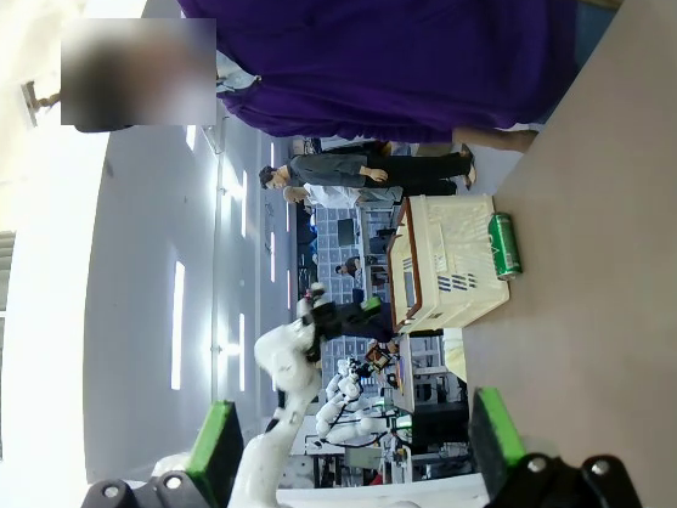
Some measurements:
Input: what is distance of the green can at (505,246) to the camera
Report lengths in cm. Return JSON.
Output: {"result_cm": 82}
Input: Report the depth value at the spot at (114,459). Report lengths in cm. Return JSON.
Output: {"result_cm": 195}
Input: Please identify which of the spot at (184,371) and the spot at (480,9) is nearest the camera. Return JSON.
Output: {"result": "spot at (480,9)"}
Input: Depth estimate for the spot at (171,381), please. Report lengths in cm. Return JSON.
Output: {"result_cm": 269}
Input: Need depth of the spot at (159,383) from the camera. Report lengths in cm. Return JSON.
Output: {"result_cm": 253}
